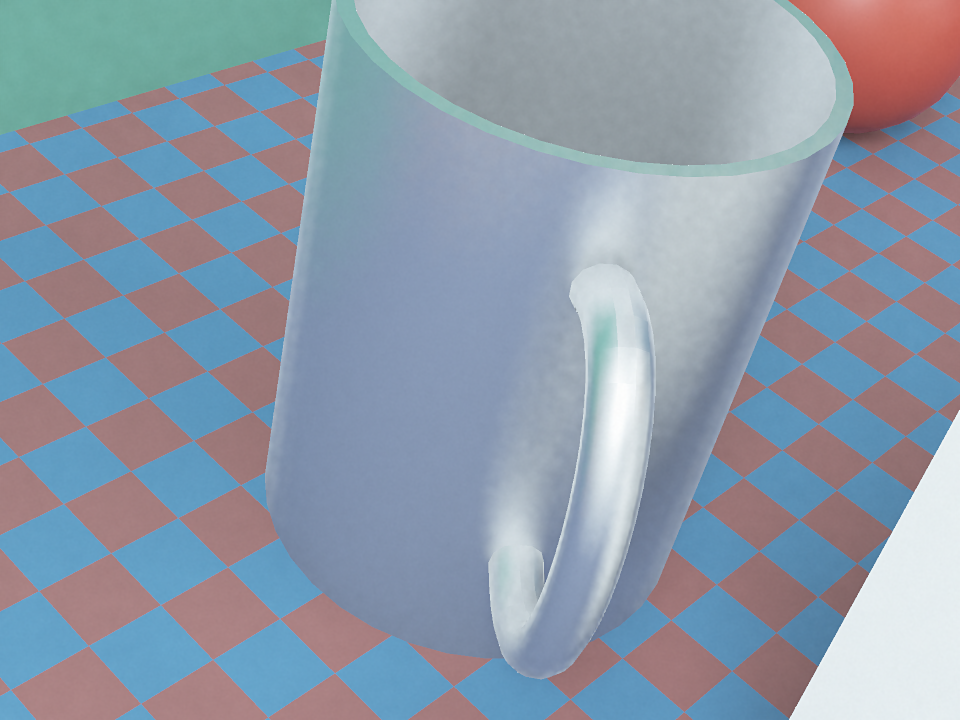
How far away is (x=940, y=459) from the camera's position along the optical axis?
17.9cm

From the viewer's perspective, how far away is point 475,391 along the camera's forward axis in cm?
23.7

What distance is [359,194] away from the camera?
0.231 m

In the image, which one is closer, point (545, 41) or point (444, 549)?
point (444, 549)

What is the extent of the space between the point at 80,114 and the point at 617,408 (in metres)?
0.240

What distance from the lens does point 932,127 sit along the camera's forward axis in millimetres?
483

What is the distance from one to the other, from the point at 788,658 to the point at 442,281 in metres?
0.120

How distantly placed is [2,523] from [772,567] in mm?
159

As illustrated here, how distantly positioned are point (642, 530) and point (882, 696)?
0.080 metres

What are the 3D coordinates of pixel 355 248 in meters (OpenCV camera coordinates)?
(-0.020, -0.018, 0.237)

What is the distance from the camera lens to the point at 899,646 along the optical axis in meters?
0.190

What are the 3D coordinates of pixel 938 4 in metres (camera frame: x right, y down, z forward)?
(0.131, -0.102, 0.418)

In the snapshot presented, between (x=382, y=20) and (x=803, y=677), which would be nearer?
(x=382, y=20)

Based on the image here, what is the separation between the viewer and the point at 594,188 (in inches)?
8.27

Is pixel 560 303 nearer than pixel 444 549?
Yes

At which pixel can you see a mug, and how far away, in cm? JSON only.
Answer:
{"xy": [499, 285], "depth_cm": 22.3}

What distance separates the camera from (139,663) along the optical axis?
26.3cm

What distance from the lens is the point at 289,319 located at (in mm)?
273
